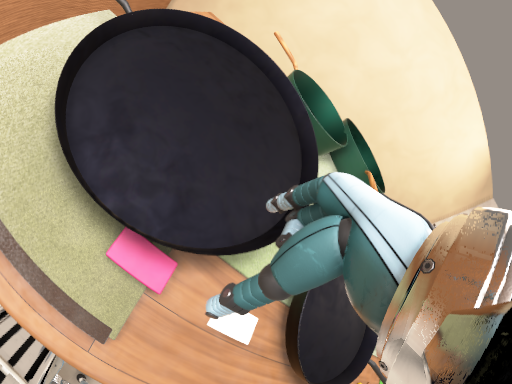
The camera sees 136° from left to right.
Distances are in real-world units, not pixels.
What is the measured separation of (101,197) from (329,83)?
6.322 ft

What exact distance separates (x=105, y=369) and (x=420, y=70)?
2.306 m

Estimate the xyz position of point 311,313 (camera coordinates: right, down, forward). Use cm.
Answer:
(13.5, 29.6, 45.8)

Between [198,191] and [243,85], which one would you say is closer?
[198,191]

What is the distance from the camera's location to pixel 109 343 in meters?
0.198

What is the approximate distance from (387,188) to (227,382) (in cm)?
243.5

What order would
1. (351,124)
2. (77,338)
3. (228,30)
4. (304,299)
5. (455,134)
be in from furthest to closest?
1. (455,134)
2. (351,124)
3. (228,30)
4. (304,299)
5. (77,338)

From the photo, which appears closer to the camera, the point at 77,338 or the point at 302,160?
the point at 77,338

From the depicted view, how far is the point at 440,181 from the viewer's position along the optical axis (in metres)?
1.777

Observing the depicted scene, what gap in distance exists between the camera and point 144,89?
35.1 cm

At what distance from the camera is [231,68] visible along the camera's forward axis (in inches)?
20.86

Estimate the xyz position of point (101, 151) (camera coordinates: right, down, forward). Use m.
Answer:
(-0.244, -0.064, 0.277)

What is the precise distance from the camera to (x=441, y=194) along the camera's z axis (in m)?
1.858

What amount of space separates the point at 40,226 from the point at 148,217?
0.173m

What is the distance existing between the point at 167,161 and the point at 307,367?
0.560 m

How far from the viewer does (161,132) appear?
355 mm

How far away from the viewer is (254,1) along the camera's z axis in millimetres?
1359

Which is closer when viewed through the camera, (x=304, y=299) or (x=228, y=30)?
(x=304, y=299)

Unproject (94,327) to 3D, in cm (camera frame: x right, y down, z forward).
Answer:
(-21.5, 18.1, 19.0)

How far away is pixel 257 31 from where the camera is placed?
1.556m

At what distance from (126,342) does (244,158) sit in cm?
41.1

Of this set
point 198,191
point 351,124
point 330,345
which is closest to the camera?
point 198,191

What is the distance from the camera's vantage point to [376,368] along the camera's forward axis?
44.4 cm
